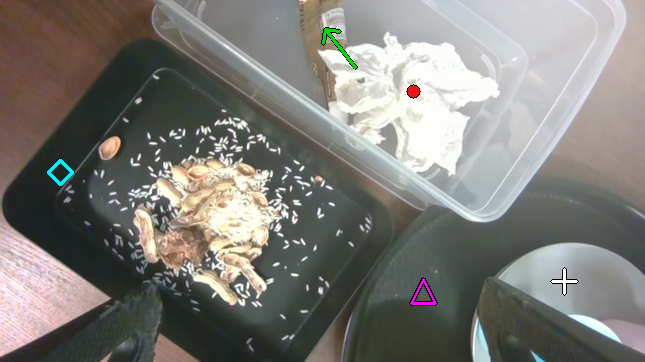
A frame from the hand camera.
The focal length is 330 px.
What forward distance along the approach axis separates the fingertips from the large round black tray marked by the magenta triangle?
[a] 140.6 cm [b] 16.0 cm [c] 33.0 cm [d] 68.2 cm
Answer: [b] 16.0 cm
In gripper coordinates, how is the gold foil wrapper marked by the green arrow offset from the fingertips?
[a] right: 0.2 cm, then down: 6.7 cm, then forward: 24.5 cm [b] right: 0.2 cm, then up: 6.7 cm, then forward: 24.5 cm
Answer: [b] right: 0.2 cm, then up: 6.7 cm, then forward: 24.5 cm
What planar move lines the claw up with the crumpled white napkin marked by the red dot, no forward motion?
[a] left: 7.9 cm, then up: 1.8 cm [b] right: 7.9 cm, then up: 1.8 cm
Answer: [b] right: 7.9 cm, then up: 1.8 cm
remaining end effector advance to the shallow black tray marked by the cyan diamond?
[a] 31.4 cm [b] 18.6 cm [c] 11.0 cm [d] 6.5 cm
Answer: [b] 18.6 cm
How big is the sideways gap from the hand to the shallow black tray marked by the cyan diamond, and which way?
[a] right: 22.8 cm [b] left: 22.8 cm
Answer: [b] left: 22.8 cm
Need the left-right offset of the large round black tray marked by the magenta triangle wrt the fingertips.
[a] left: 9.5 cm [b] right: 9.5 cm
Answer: [b] right: 9.5 cm
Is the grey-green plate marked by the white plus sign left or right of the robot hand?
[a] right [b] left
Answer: [a] right
